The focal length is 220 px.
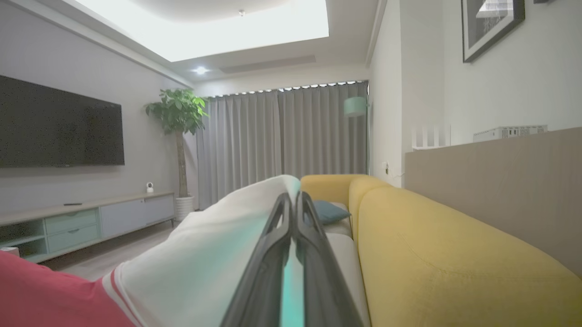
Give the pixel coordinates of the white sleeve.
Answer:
(200, 259)

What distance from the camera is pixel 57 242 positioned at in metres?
1.745

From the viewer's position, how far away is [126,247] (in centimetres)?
229.7

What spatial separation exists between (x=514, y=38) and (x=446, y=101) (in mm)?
671

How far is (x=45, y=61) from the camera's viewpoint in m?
1.932

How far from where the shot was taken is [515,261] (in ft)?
1.145

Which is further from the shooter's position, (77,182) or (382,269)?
(77,182)

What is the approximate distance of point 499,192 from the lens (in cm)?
57.7

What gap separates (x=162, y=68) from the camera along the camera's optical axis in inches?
129.98

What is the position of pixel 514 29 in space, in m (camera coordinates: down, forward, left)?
(-0.615, 0.844, -0.905)

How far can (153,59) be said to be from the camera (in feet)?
10.169

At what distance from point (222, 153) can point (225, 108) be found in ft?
2.629

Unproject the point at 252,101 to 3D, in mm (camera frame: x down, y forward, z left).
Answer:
(-1403, 3895, 680)

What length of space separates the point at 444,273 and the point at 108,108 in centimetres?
326.1

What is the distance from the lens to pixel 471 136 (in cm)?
120.3

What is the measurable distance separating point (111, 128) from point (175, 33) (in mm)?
1400

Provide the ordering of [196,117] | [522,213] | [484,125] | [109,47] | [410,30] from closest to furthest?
[522,213]
[484,125]
[410,30]
[109,47]
[196,117]

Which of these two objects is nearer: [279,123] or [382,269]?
[382,269]
